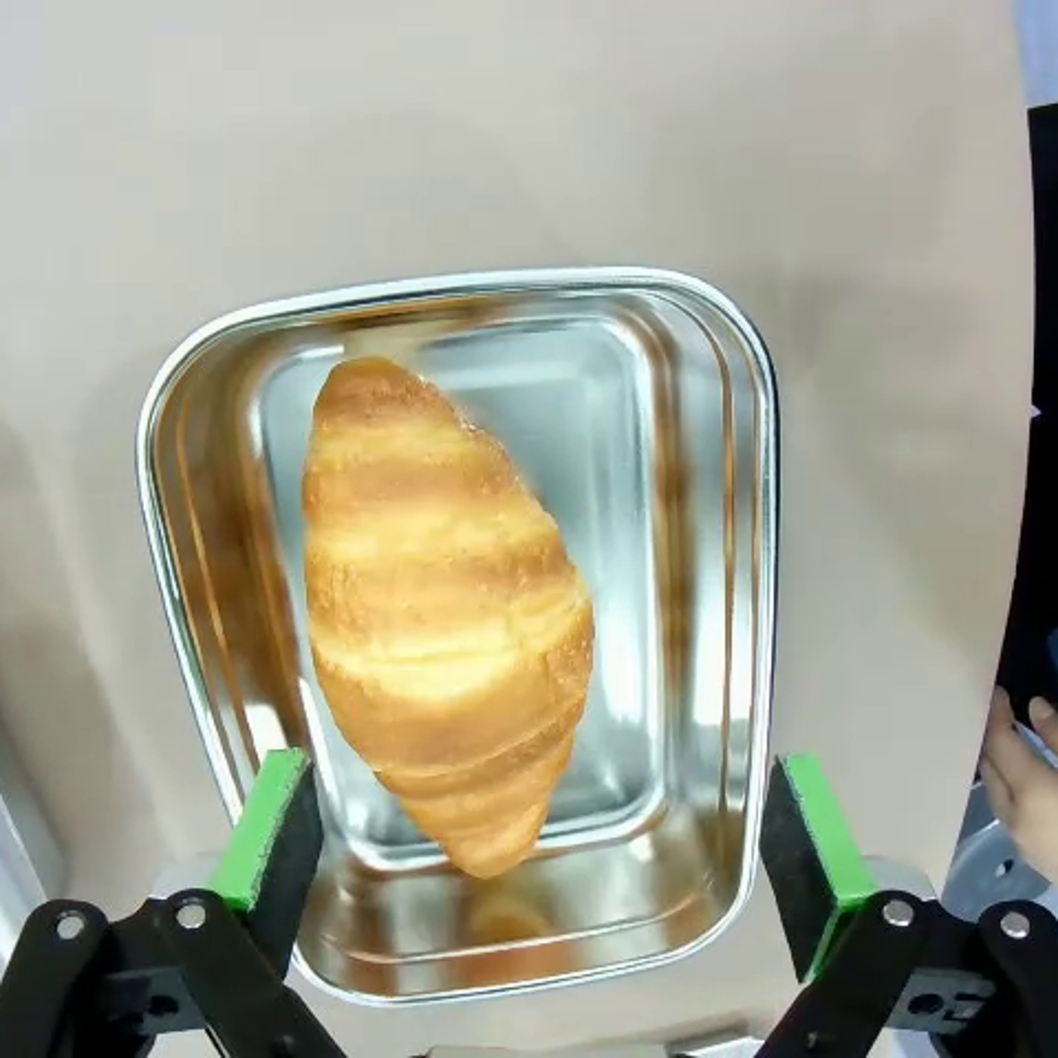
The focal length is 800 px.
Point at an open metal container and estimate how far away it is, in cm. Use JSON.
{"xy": [761, 554], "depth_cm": 16.6}
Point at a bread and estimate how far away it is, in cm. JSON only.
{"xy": [441, 607], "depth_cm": 16.7}
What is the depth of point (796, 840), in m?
0.110
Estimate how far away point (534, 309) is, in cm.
18.2
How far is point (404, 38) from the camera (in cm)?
16.8
